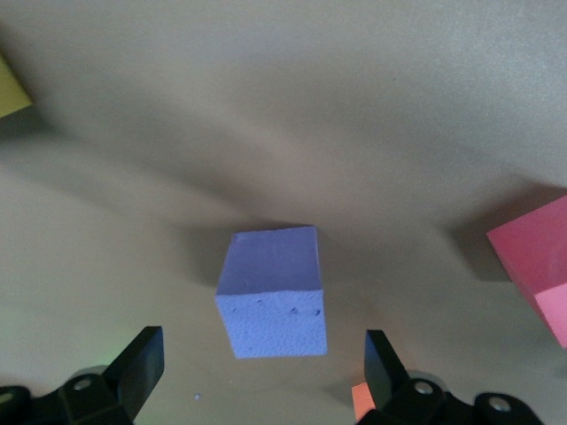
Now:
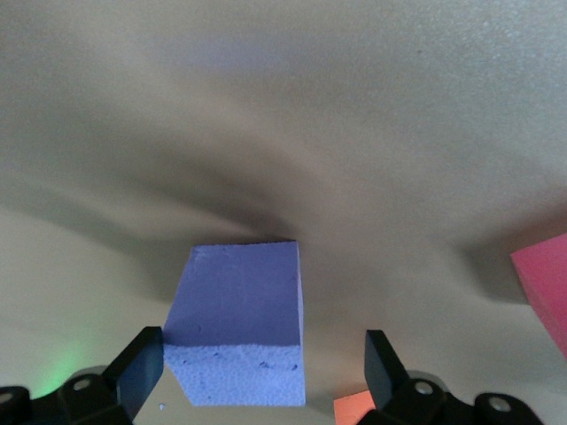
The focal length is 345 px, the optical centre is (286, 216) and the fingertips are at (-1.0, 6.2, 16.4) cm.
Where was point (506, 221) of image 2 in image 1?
[478, 204]
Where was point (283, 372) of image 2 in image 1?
[309, 317]
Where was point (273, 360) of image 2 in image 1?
[301, 306]
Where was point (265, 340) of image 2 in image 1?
[295, 287]
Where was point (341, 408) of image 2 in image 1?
[358, 395]
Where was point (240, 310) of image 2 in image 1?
[274, 270]
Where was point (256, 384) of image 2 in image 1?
[288, 332]
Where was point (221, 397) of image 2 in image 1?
[259, 348]
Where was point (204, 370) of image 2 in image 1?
[248, 318]
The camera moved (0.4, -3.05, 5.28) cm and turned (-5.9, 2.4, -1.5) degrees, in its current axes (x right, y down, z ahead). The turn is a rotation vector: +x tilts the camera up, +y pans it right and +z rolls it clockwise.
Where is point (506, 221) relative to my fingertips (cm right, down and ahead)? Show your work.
Match in image 1: (478, 204)
Lens distortion: small
Without the rotation = (478, 204) rotated by (5.9, -2.4, 1.5) degrees = (462, 174)
Parallax in y = 174 - 221 = -47 px
Pixels from centre = 174 - 216 = -42 px
Depth = (focal length × move down - pixels from centre × move ahead) / parallax = (345 × (-3.05) - (-42) × 5.28) / (-47) = (-1052.25 - (-221.76)) / (-47) = -830.49 / (-47) = 17.7 cm
Right of the camera ≈ 11.5 cm
Down from the camera ≈ 0.3 cm
Offset = (right, down, depth) - fingertips = (11.5, 0.3, 17.7) - (-1.0, 6.2, 16.4) = (12.5, -5.9, 1.3) cm
Would closing now pinch that exact spot? no
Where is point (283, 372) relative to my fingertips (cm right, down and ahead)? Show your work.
Match in image 1: (309, 317)
Lens distortion: small
Without the rotation = (309, 317) rotated by (5.9, -2.4, 1.5) degrees = (292, 280)
Parallax in y = 280 - 372 = -92 px
Pixels from centre = 280 - 216 = 64 px
Depth = (focal length × move down - pixels from centre × move ahead) / parallax = (345 × (-3.05) - 64 × 5.28) / (-92) = (-1052.25 - 337.92) / (-92) = -1390.17 / (-92) = 15.1 cm
Right of the camera = (x - centre x) × depth / focal length = (283 - 286) × 15.1 / 345 = -0.1 cm
Down from the camera = (y - centre y) × depth / focal length = (372 - 216) × 15.1 / 345 = 6.8 cm
Offset = (right, down, depth) - fingertips = (-0.1, 6.8, 15.1) - (-1.0, 6.2, 16.4) = (0.9, 0.6, -1.3) cm
Would closing now pinch that exact spot? yes
